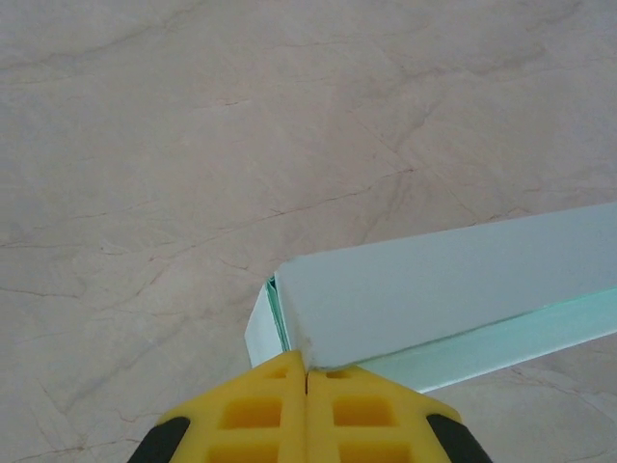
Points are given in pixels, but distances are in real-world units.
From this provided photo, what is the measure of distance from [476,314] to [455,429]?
4.4cm

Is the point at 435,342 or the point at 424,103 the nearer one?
the point at 435,342

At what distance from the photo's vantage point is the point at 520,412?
215 mm

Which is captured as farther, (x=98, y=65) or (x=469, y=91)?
(x=469, y=91)

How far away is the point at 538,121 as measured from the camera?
0.985 feet

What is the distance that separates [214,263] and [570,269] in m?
0.158

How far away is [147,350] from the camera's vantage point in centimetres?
18.4

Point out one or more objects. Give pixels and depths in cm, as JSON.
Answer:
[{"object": "box", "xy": [453, 289], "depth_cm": 10.1}]

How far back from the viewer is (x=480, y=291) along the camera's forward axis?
101 millimetres

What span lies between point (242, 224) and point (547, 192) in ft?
0.736

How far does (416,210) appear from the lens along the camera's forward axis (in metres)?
0.246

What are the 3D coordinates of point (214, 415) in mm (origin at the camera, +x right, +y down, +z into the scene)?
(-15, 31, 64)

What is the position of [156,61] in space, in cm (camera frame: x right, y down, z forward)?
(-9.3, -10.9, 24.0)

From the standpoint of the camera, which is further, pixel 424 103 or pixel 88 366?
pixel 424 103

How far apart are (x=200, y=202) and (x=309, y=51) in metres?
0.141

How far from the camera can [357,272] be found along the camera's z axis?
10.3cm

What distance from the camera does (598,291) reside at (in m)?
0.105

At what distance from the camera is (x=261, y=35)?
0.873 ft
